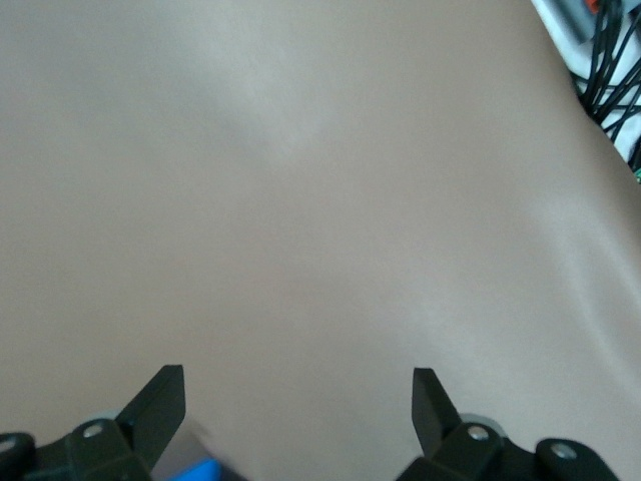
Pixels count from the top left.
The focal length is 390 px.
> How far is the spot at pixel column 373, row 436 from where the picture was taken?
44.4 cm.
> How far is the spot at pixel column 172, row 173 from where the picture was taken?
40.8 cm.
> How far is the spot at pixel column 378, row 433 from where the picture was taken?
44.4 cm.
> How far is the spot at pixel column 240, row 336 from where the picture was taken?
43.1 cm.
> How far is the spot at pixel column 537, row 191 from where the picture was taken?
41.0 cm.
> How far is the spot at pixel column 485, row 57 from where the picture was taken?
39.4 cm.
